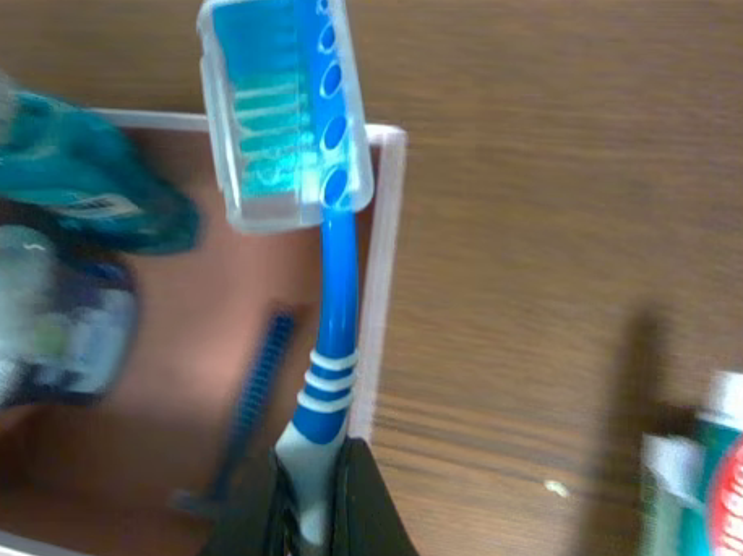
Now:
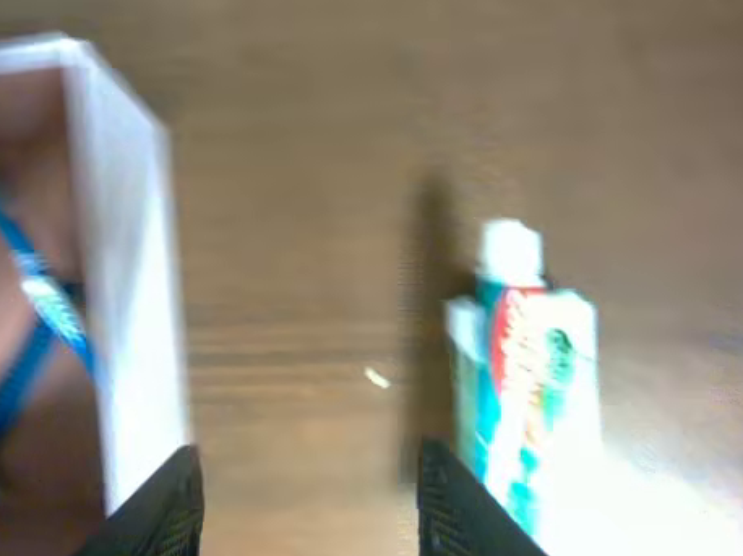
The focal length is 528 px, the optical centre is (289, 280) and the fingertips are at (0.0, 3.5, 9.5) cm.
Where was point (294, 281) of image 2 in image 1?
[489, 371]
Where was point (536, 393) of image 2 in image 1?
out of view
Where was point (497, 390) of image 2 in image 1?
[712, 540]
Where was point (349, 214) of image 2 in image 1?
[559, 324]
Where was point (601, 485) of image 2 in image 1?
out of view
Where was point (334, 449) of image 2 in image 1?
[499, 544]
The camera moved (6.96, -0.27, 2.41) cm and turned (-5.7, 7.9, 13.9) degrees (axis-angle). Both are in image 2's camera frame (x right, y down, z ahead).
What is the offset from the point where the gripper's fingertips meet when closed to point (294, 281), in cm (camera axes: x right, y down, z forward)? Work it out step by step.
In image 1: (489, 371)
Lens distortion: small
Without the rotation = (489, 371) rotated by (5.7, -7.9, -13.9) degrees = (418, 276)
Parallax in x = 418 − 294 = 124 px
Pixels from centre = 418 − 289 = 129 px
Depth = (focal length × move right − pixels from centre × move ahead) / parallax = (528 × 6.96 − 129 × 2.41) / 124 = (3674.88 − 310.89) / 124 = 3363.99 / 124 = 27.1 cm
Right of the camera = (x − centre x) × depth / focal length = (294 − 289) × 27.1 / 528 = 0.3 cm
Down from the camera = (y − centre y) × depth / focal length = (281 − 280) × 27.1 / 528 = 0.1 cm
From the fingertips = (right, down, depth) − fingertips = (0.3, 0.1, 27.1) − (0.0, 3.5, 9.5) = (0.3, -3.4, 17.6) cm
Would the fingertips close on that exact spot? no
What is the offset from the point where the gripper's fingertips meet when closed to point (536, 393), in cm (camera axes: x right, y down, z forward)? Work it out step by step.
In image 1: out of view, so can't triangulate
Depth ≈ 21.0 cm
Right of the camera = (x − centre x) × depth / focal length = (536 − 289) × 21.0 / 528 = 9.8 cm
Down from the camera = (y − centre y) × depth / focal length = (393 − 280) × 21.0 / 528 = 4.5 cm
From the fingertips = (right, down, depth) − fingertips = (9.8, 4.5, 21.0) − (0.0, 3.5, 9.5) = (9.8, 1.0, 11.5) cm
Would the fingertips close on that exact spot? no
